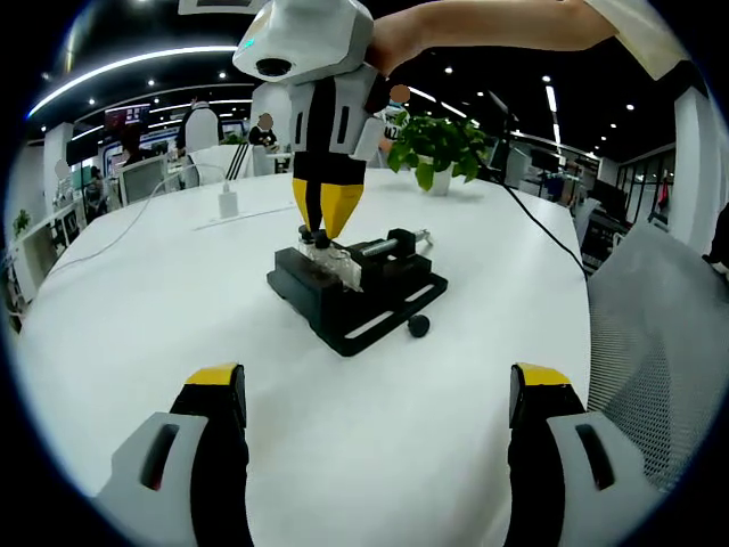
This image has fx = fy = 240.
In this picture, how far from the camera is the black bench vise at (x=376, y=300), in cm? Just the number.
21.1
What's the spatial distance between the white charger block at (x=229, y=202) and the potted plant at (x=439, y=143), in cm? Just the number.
61.2
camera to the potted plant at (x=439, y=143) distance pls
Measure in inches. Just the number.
26.3
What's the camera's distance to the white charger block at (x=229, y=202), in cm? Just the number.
39.9
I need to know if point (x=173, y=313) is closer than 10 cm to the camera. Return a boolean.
False
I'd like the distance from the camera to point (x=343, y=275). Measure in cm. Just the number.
18.9
